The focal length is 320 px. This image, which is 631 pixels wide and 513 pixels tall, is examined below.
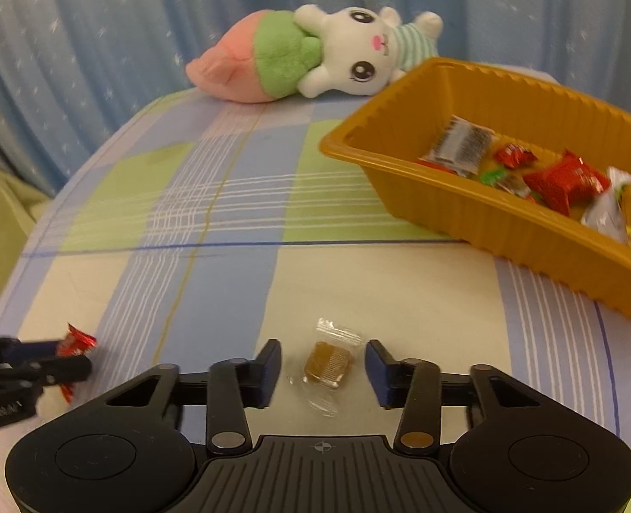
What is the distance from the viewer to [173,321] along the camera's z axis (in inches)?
8.15

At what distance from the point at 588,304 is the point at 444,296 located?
0.341 ft

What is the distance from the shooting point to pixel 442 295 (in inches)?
7.15

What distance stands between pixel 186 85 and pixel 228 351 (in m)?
0.650

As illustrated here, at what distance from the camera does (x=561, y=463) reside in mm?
38

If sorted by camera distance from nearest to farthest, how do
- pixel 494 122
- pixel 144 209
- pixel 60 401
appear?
1. pixel 60 401
2. pixel 494 122
3. pixel 144 209

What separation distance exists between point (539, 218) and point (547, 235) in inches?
0.96

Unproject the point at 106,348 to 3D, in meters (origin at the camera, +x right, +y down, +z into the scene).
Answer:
(-0.161, 0.068, 0.203)

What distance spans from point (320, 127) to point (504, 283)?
24.6 cm

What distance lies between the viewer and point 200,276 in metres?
0.228

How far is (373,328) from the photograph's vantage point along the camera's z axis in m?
0.178

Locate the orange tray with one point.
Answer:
[517, 239]

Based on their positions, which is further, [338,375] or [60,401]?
[60,401]

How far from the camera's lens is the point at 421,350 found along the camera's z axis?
0.536ft

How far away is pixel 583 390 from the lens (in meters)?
0.121

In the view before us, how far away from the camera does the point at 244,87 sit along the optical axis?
1.179ft

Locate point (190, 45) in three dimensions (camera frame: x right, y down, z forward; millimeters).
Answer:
(-265, -451, 540)

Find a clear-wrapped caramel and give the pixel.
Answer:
[327,365]

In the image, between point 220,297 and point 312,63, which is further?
point 312,63
